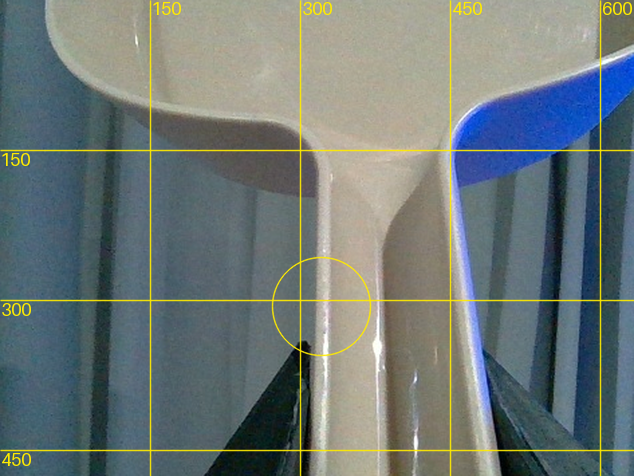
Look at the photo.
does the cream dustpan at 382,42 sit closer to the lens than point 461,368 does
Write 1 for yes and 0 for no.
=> 0
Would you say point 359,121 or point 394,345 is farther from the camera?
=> Of point 359,121 and point 394,345, the one sitting further away is point 359,121.
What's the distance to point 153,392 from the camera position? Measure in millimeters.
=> The distance between the lens and point 153,392 is 693 mm.
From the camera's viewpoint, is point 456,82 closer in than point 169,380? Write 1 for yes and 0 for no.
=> 1
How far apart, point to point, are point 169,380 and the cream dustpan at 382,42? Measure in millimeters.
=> Taking depth into account, point 169,380 and the cream dustpan at 382,42 are 611 mm apart.
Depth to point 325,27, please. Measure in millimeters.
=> From the viewpoint of this photo, point 325,27 is 201 mm away.
